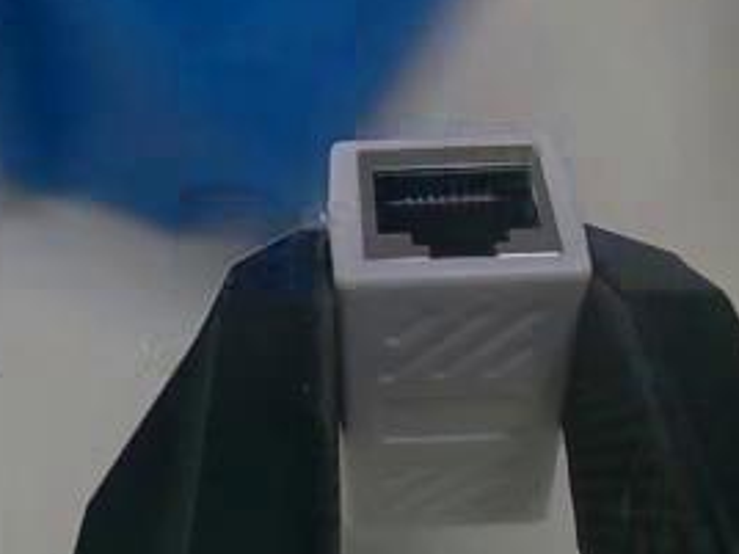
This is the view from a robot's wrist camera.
<question>What depth does the camera see the white coupler at [459, 219] at?</question>
<answer>0.089 meters.</answer>
<question>For the spot at [89, 232] and the spot at [561, 274], whose distance to the camera is larger?</question>
<answer>The spot at [89, 232].</answer>
<question>Could you estimate how much farther the spot at [494, 428] is from the camera than the spot at [668, 414]?</question>
<answer>0.027 meters.</answer>
<question>closest to cam between the spot at [627, 326] and the spot at [481, 478]?</question>
<answer>The spot at [627, 326].</answer>
<question>Where along the depth axis is the spot at [426, 414], counting from the camera?</question>
<answer>0.095 meters.</answer>
